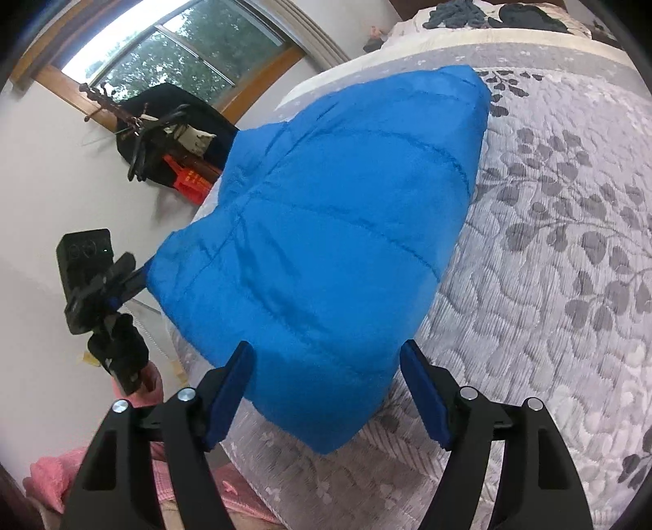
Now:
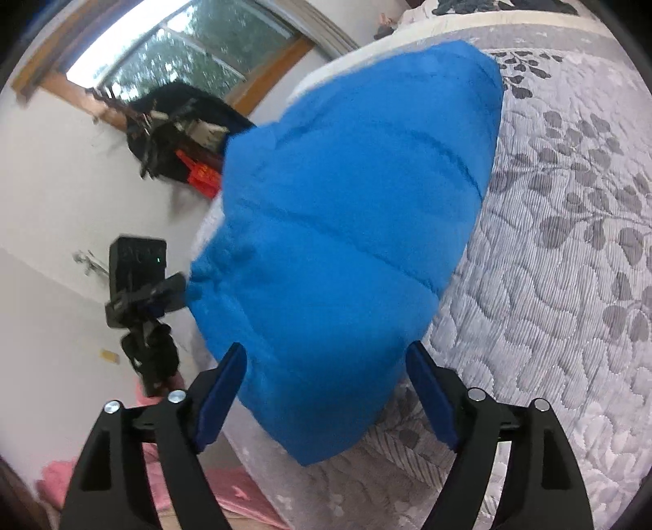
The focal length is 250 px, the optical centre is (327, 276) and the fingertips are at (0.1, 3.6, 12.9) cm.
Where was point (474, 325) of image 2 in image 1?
[445, 319]
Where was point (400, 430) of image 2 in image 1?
[382, 416]
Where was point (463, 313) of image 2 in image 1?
[436, 309]
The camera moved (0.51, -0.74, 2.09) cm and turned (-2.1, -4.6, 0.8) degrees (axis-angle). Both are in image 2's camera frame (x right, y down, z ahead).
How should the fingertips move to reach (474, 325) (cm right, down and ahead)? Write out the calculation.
Same point in image 1: (445, 319)
Lens distortion: too large to triangulate
Estimated depth ≈ 13.7 cm
Right of the camera ≈ 9.3 cm
Down from the camera ≈ 3.1 cm
From the fingertips = (right, down, depth) - fingertips = (9.3, 3.1, 13.7) - (0.1, 3.6, 12.9) = (9.2, -0.5, 0.8) cm
Would the fingertips close on that exact spot? no
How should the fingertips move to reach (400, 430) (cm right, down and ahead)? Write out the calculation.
Same point in image 1: (382, 416)
Lens distortion: too large to triangulate
Estimated depth ≈ 14.3 cm
Right of the camera ≈ 5.0 cm
Down from the camera ≈ 10.5 cm
From the fingertips = (right, down, depth) - fingertips = (5.0, 10.5, 14.3) - (0.1, 3.6, 12.9) = (4.9, 6.9, 1.4) cm
Would the fingertips close on that exact spot? no
